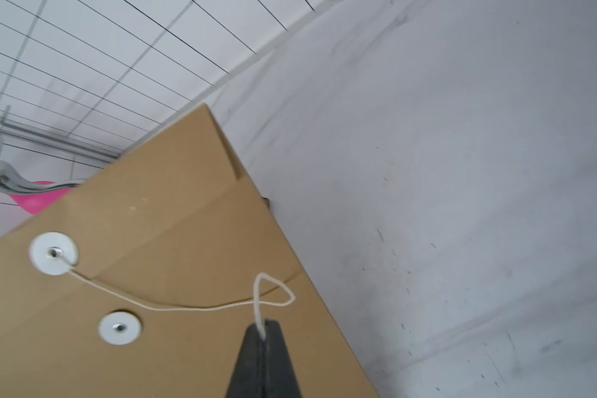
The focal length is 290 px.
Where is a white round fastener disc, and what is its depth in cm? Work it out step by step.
Position in the image: (52, 250)
Edges: (29, 253), (78, 253)
Apparent span = 78 − 29 = 49 px
Real span ≈ 2.7 cm
Distance = focal length × real span ÷ apparent span = 290 × 2.7 ÷ 49 = 16.0 cm
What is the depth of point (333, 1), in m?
0.45
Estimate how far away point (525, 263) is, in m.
0.24
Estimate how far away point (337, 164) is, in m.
0.38
